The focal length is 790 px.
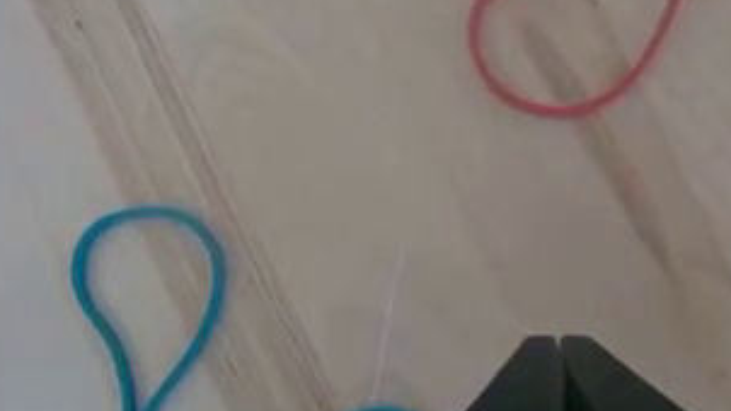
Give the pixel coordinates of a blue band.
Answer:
(156,371)

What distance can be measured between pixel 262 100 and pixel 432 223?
0.048 meters

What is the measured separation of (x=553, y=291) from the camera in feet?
0.557

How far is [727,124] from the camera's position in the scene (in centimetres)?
16.0

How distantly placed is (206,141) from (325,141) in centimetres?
2.8

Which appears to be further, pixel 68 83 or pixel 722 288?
pixel 68 83

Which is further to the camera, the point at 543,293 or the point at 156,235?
the point at 156,235

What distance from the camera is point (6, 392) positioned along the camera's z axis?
20.5 cm

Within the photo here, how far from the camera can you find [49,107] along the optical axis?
0.660ft

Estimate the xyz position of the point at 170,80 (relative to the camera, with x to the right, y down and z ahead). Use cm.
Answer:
(-4.4, -2.9, 19.3)

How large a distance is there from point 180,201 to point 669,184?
0.112m

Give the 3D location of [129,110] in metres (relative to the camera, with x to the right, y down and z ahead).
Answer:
(-0.054, -0.022, 0.196)

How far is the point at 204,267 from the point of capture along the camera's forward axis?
0.191 meters

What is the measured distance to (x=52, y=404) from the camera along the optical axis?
202mm

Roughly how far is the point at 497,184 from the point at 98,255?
9.7cm

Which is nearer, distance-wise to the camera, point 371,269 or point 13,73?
point 371,269

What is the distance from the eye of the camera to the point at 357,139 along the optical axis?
181 mm

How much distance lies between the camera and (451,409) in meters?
0.176
